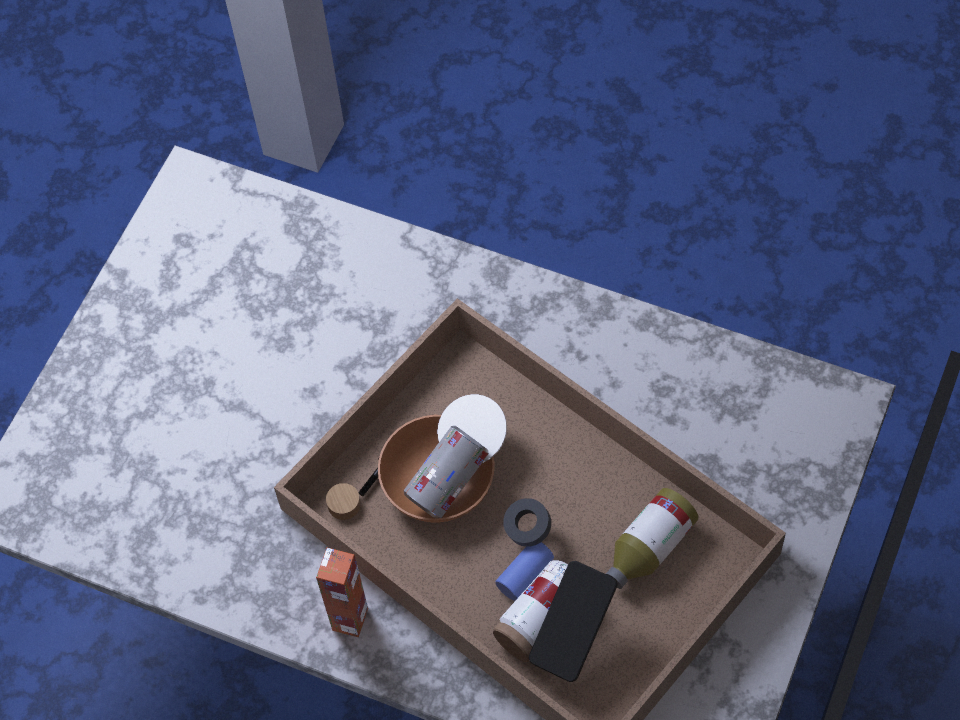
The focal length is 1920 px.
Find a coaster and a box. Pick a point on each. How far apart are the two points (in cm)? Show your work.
Coaster: pixel (476, 421), depth ≈ 276.4 cm
Box: pixel (342, 592), depth ≈ 254.6 cm
Difference across the image ≈ 28.2 cm
Depth difference = 276.4 − 254.6 = 21.8 cm
Total distance = √(difference across the image² + depth difference²) = √(28.2² + 21.8²) = 35.6 cm
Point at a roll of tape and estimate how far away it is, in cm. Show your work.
Position in the image: (518, 513)
Opposite edges: (510, 505), (543, 538)
Size in the image = √((543 − 510)² + (538 − 505)²) = 47 px
Actual size ≈ 6.8 cm
Distance = focal length × actual size / size in the image = 1920 × 6.8 / 47 = 277.8 cm
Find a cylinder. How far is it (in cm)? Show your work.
Position in the image: (524, 570)
Opposite edges: (503, 593), (545, 545)
Size in the image = √((545 − 503)² + (593 − 545)²) = 64 px
Actual size ≈ 9.1 cm
Distance = focal length × actual size / size in the image = 1920 × 9.1 / 64 = 273.0 cm
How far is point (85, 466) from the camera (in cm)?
283.7
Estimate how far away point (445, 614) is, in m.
2.698
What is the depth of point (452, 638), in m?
2.649
